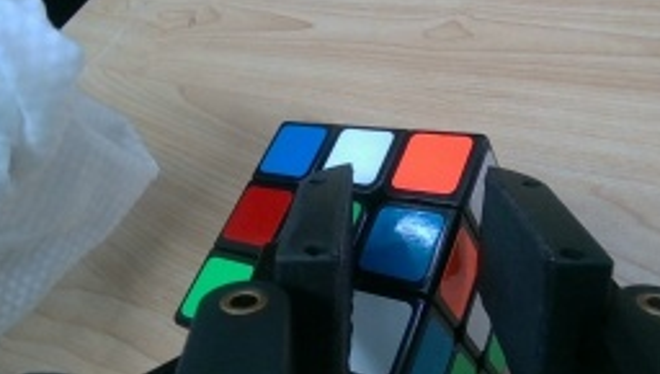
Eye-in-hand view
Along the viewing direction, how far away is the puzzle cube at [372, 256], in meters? about 0.099m
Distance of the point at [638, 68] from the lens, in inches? about 6.7in
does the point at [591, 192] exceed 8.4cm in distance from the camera yes
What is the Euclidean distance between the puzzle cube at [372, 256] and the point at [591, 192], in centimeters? about 8.7cm
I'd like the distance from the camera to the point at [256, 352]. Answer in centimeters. about 6.3cm
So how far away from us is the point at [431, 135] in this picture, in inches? about 4.6in
